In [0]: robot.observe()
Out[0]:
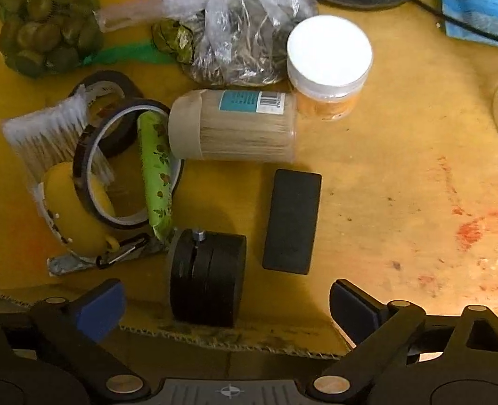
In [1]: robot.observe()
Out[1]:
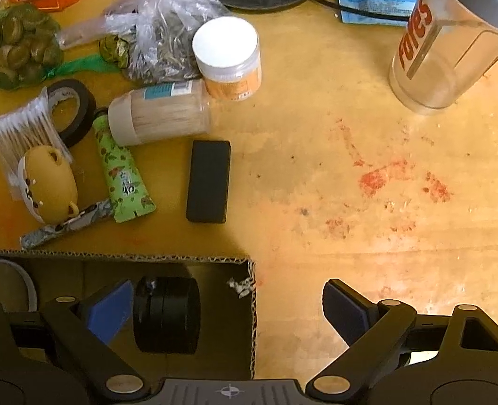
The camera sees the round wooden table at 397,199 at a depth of twenty-nine centimetres.
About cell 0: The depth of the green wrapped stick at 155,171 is twenty-three centimetres.
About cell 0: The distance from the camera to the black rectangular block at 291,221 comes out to twenty-four centimetres.
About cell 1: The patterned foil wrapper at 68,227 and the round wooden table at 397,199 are thirty centimetres apart.
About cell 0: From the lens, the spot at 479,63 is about twenty-five centimetres away.
